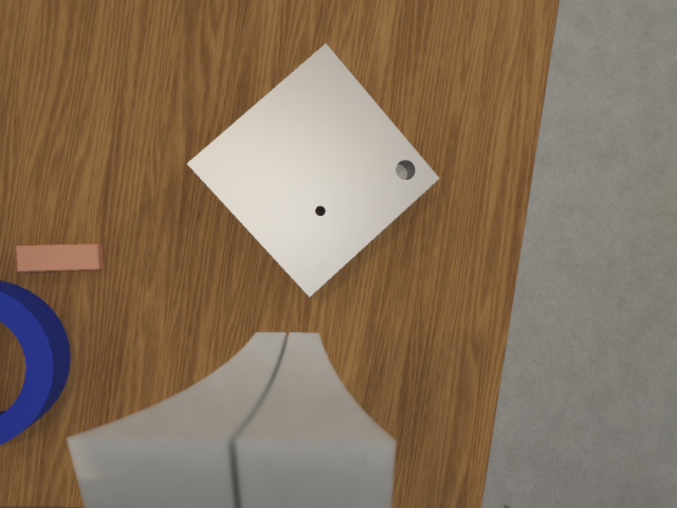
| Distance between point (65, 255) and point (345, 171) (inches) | 8 inches |
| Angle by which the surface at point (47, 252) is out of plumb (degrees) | 90° |
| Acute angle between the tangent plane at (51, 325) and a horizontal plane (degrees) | 90° |
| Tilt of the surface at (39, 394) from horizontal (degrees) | 0° |
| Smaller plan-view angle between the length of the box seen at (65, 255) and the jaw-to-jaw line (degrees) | 2° |
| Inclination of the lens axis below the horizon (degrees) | 82° |
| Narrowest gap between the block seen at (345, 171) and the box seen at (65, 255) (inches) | 3 inches |
